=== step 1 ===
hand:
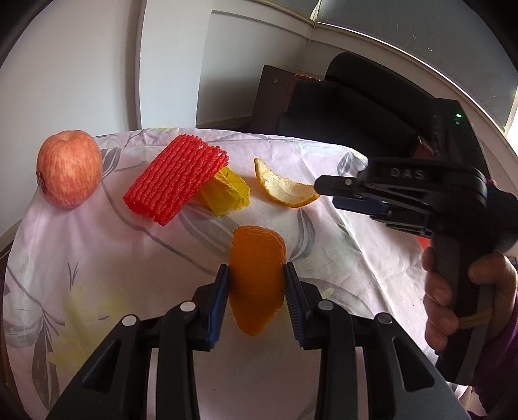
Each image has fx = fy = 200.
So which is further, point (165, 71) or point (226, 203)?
Point (165, 71)

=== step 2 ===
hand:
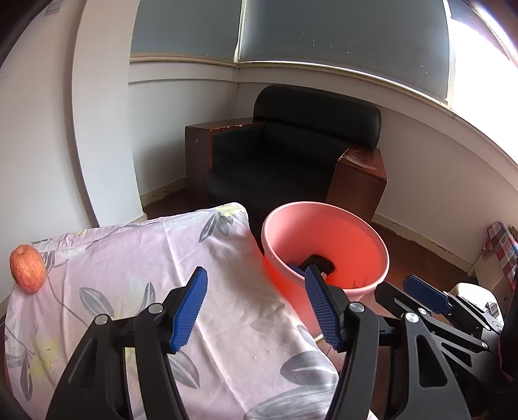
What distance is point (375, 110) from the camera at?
87.7 cm

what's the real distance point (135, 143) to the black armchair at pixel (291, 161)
94.3 cm

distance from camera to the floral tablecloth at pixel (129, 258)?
26.9 cm

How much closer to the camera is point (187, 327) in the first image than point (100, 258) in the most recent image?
18.6 cm

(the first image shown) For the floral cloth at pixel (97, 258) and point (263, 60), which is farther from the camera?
Point (263, 60)

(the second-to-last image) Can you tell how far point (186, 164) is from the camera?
15.5 cm

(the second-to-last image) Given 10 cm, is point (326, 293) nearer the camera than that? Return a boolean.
False

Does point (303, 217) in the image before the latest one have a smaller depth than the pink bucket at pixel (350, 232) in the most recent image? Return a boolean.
True

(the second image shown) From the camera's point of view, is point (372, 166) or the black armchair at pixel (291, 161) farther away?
The black armchair at pixel (291, 161)

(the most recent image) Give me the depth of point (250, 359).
17.9 cm

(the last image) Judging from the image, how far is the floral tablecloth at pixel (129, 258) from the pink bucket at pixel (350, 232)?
41.5 cm

